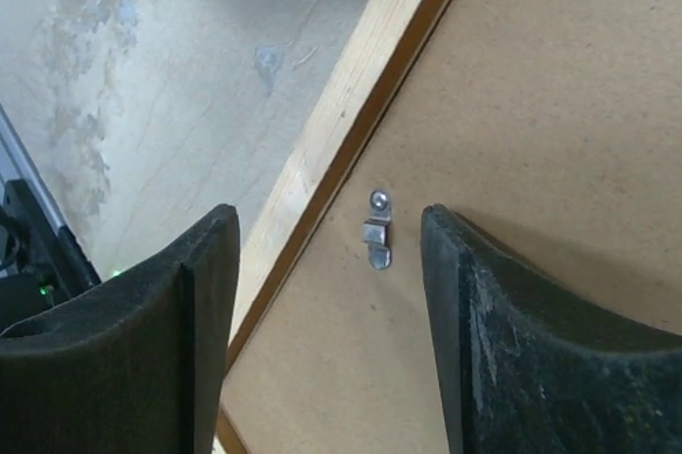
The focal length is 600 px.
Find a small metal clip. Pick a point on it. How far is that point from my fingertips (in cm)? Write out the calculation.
Where the fingertips would meet: pixel (330, 218), depth ≈ 15.0 cm
Small metal clip: pixel (375, 228), depth ≈ 16.6 cm
Ahead = object depth - fingertip depth = 16.6 - 15.0 = 1.6 cm
Right of the fingertips ≈ 1.2 cm
Down from the fingertips ≈ 0.5 cm
Distance = √(ahead² + right² + down²) = √(1.6² + 1.2² + 0.5²) = 2.1 cm
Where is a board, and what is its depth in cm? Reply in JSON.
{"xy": [647, 113], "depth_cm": 11.6}
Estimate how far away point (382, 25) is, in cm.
14.8
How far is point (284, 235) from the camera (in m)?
0.184
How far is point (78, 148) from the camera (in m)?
0.337
